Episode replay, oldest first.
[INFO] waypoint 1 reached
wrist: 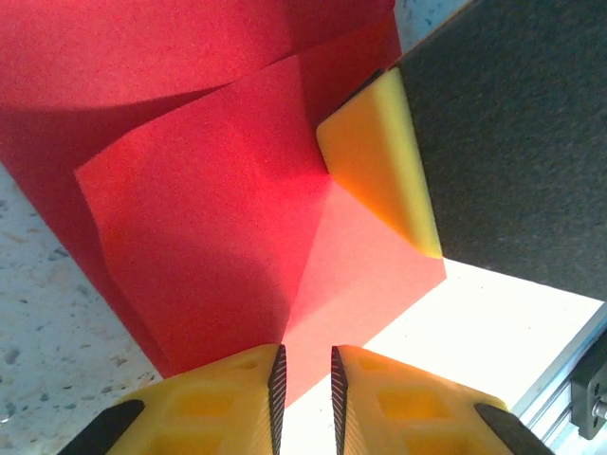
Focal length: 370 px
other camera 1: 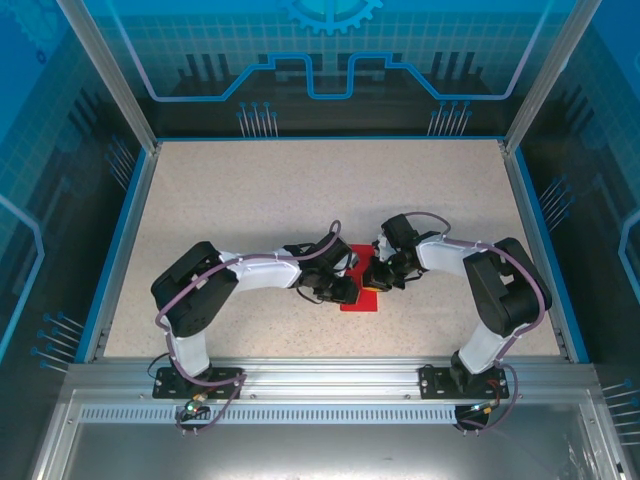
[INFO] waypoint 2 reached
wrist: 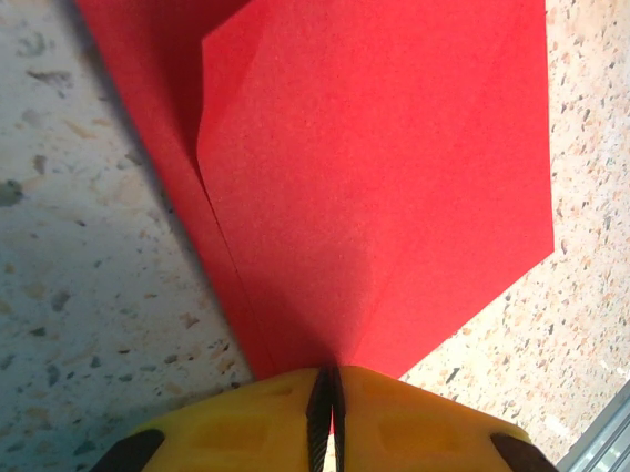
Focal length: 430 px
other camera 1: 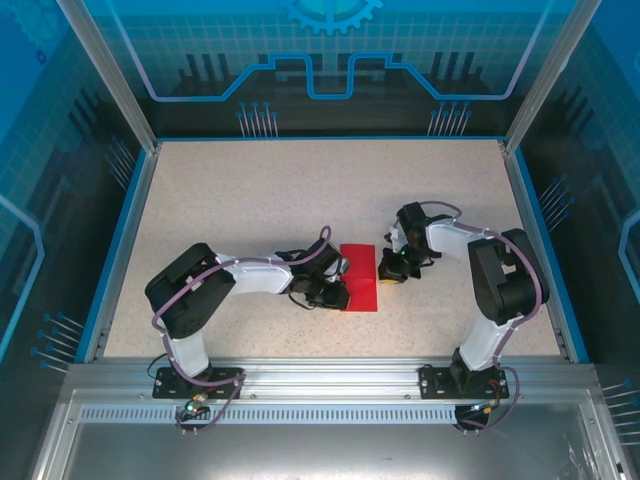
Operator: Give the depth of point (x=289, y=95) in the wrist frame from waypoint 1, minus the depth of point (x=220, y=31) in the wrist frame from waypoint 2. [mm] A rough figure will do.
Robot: 27mm
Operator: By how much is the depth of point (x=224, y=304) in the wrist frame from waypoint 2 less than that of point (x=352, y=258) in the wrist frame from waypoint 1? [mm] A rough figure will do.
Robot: 37mm
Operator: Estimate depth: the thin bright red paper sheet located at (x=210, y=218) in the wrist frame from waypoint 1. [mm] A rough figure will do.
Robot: 84mm
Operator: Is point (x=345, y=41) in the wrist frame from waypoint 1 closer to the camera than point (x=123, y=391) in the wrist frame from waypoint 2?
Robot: no
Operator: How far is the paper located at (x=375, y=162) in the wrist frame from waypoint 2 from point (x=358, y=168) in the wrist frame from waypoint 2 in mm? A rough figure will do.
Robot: 4mm
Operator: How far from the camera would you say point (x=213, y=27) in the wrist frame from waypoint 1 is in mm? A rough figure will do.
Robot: 75mm
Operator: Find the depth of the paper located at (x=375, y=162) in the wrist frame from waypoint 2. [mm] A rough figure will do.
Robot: 82mm
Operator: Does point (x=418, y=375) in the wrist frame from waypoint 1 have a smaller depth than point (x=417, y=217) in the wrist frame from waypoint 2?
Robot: yes
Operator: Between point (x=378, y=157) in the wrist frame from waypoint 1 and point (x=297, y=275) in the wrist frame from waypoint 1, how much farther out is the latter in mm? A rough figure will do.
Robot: 35mm
